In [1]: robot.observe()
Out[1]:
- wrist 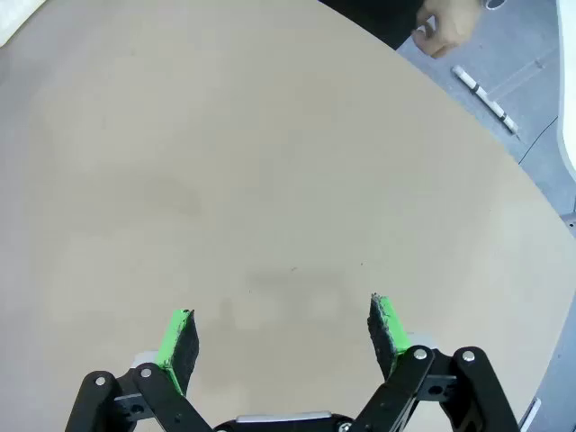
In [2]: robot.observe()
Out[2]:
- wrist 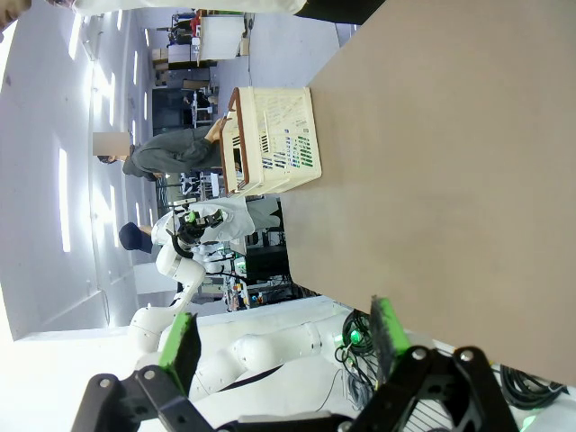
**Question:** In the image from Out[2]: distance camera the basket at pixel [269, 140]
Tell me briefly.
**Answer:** Looks like 79.0 centimeters.

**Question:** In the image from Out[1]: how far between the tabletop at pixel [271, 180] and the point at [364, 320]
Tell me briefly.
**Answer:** Roughly 14.2 centimeters in a straight line.

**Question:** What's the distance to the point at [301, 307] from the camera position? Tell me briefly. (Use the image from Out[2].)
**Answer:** 195.6 centimeters.

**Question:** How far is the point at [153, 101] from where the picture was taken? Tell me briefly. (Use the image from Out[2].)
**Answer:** 537.3 centimeters from the camera.

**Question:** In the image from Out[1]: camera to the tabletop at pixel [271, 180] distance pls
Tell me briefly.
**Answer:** Around 26.8 centimeters.

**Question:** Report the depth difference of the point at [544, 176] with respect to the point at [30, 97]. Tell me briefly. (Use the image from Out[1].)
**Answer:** The point at [544, 176] is 94.8 centimeters farther back.

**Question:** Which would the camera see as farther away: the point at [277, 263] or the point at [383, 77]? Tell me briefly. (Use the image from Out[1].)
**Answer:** I think the point at [383, 77].

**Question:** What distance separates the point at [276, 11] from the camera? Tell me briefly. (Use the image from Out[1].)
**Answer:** Roughly 29.5 centimeters.

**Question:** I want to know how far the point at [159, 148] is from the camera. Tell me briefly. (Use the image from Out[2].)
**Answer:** It's about 185.6 centimeters away.

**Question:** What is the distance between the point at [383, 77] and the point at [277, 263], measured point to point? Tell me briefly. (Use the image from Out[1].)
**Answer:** Straight line: 21.4 centimeters.

